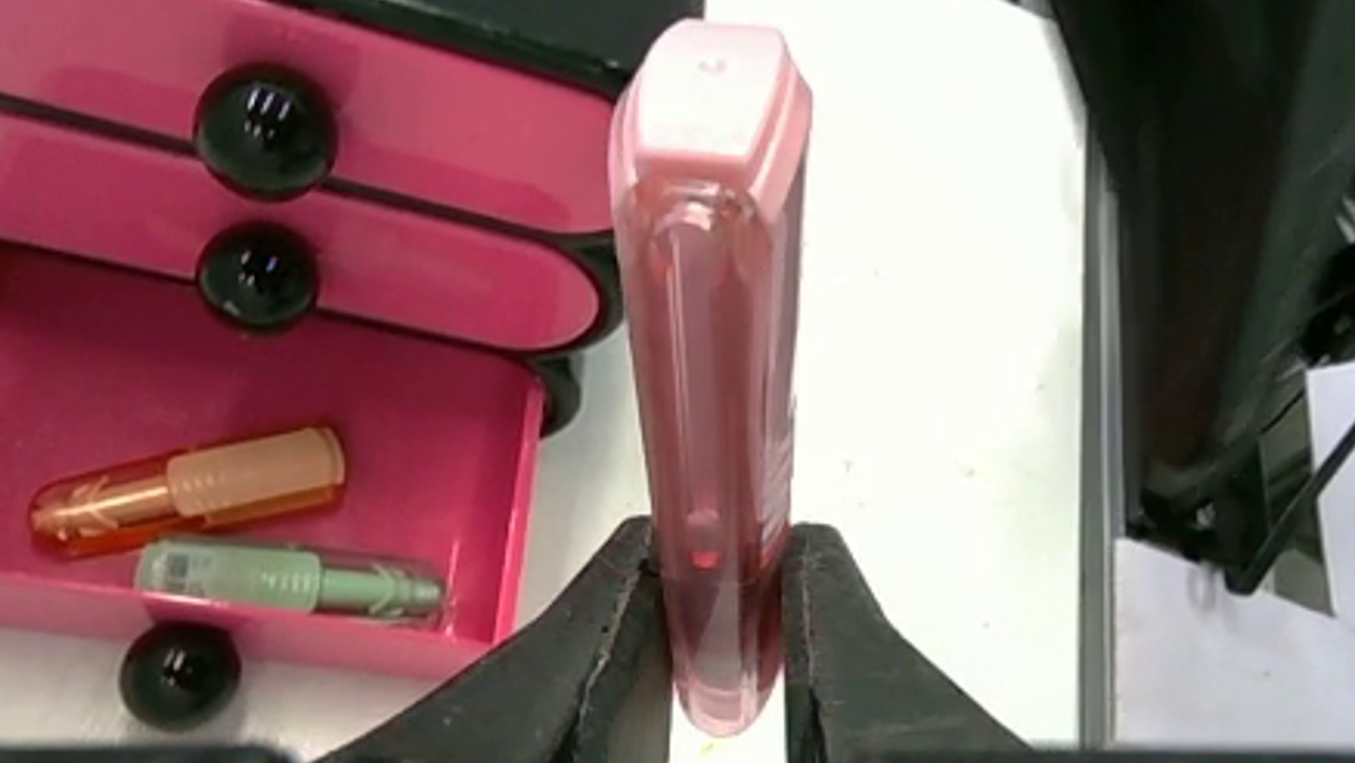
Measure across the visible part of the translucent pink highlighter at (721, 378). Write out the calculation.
Physical size ≈ 1.3 cm
Edge pixels: (636, 374), (791, 382)
Apparent size = √((791 - 636)² + (382 - 374)²) = 155 px
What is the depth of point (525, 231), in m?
0.316
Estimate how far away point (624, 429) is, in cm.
44.6
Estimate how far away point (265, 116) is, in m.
0.262
